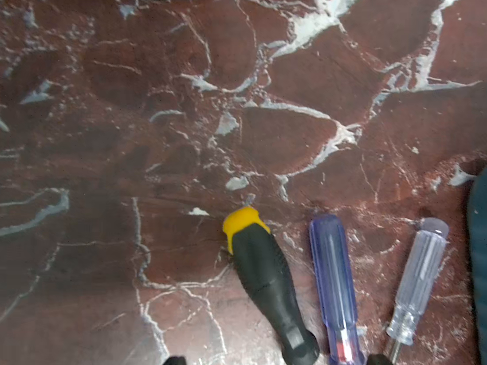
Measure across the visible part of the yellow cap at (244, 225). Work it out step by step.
Physical span ≈ 1.8 cm
Edge pixels: (226, 236), (259, 217)
Apparent span = √((259 − 226)² + (236 − 217)²) = 38 px
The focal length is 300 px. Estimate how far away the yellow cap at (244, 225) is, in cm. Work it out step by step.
Distance from the camera = focal length × physical span / apparent span = 300 × 1.8 / 38 = 14.2 cm
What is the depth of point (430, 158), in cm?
20.2
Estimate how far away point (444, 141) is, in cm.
20.5
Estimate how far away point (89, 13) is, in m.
0.15
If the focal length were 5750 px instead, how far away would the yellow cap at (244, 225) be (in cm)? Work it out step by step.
Distance from the camera = focal length × physical span / apparent span = 5750 × 1.8 / 38 = 272.4 cm
